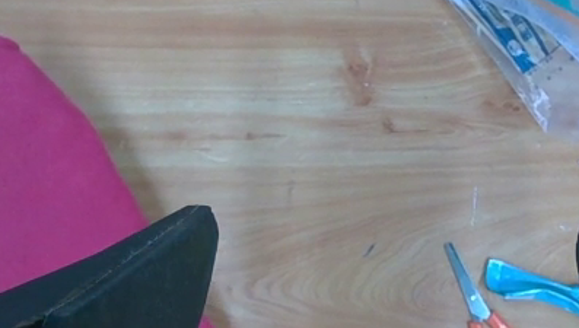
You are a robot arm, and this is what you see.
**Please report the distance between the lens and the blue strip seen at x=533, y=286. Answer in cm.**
33.6 cm.

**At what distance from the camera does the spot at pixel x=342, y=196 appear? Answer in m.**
0.347 m.

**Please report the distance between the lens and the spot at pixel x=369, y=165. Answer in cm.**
34.8 cm.

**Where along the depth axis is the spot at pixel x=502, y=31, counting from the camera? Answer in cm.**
33.6 cm.

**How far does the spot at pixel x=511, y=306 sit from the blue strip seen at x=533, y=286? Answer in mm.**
17 mm.

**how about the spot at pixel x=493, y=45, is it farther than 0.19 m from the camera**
Yes.

